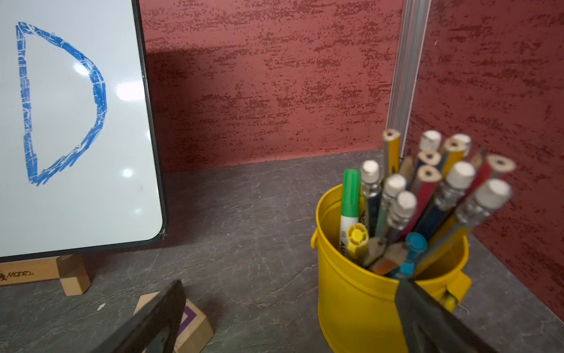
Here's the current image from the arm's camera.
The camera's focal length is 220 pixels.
Q1. Is the spot at x=483, y=80 nearer to the camera than the spot at x=207, y=51, or the other way round?
A1. spot at x=483, y=80

Q2. Is distance camera to the spot at x=259, y=345 smaller than 0.4 metres? Yes or no?
A2. Yes.

Q3. Order the spot at x=236, y=243 and the spot at x=370, y=316 by distance to the camera: which is closest?
A3. spot at x=370, y=316

Q4. Find the real distance, not the image one, between the spot at x=519, y=337 and the spot at x=370, y=316. In m, please.
A4. 0.160

Q5. From where this photo was taken, how far away is the spot at x=519, y=337? In m, please.
A5. 0.183

Q6. distance from the spot at x=483, y=80 to the spot at x=87, y=36? In m, please.
A6. 0.474

